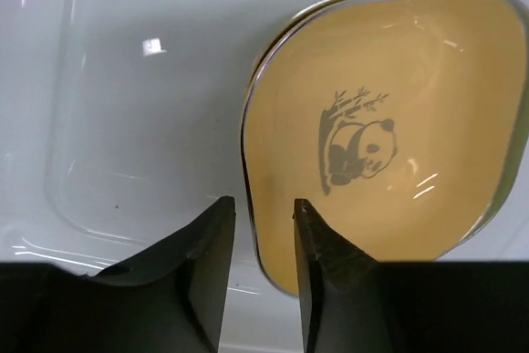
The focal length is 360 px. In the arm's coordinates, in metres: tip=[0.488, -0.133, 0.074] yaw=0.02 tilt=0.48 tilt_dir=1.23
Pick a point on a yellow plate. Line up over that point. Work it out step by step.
Yellow plate: at (388, 111)
Where the gripper would land: (257, 186)
Error right in the picture ≈ 0.072 m
Error up in the picture ≈ 0.025 m
Picture right, in the arm's axes = (cos(yaw), sin(yaw)) = (cos(0.02), sin(0.02)) = (1.000, 0.020)
Picture up, in the arm's axes = (-sin(yaw), cos(yaw)) = (-0.020, 1.000)
Move = error right · picture right + error up · picture up = 0.072 · (1.000, 0.020) + 0.025 · (-0.020, 1.000) = (0.071, 0.026) m
Target = tip + move = (0.488, -0.133) + (0.071, 0.026) = (0.559, -0.107) m
Length of the move = √(0.071² + 0.026²) = 0.076 m
Lined up already (within 0.02 m)? 0.076 ≥ 0.02, so no
